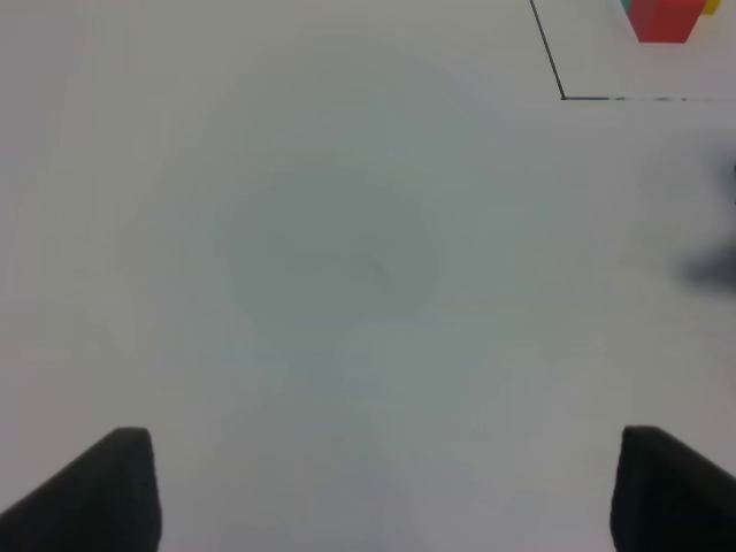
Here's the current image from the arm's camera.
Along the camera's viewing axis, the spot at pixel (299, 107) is 43.3 centimeters out.
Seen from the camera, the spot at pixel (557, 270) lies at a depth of 37.2 centimeters.
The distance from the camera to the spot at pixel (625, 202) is 40.1 centimeters.
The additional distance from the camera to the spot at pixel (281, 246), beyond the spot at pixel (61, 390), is 5.0 centimeters.
